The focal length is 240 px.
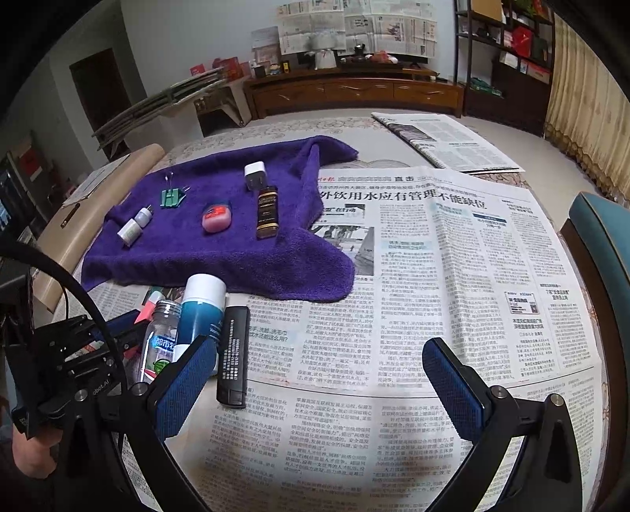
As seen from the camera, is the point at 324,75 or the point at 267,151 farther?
the point at 324,75

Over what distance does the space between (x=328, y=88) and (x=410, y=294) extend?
6.579 feet

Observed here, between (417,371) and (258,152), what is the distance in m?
0.329

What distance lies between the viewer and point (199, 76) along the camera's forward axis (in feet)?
3.354

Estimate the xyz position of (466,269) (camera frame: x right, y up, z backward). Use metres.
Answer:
(0.130, 0.000, -0.187)

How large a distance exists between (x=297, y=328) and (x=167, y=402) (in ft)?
0.406

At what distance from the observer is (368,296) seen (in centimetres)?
18.9

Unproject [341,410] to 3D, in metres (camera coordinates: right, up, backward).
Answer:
(0.014, -0.092, -0.140)

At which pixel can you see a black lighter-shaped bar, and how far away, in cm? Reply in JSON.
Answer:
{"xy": [233, 355], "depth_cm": 16.1}

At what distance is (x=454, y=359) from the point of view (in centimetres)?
8.4

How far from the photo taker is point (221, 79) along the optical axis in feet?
4.217

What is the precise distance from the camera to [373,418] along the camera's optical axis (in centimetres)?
13.3

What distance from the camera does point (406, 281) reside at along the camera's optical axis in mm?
193

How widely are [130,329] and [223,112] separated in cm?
226.4

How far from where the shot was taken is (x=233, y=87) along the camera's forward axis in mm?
1492

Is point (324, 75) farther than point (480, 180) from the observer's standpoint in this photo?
Yes

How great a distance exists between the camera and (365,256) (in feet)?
0.698

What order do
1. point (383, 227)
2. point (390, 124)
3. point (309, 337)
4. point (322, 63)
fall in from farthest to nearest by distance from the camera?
1. point (322, 63)
2. point (390, 124)
3. point (383, 227)
4. point (309, 337)
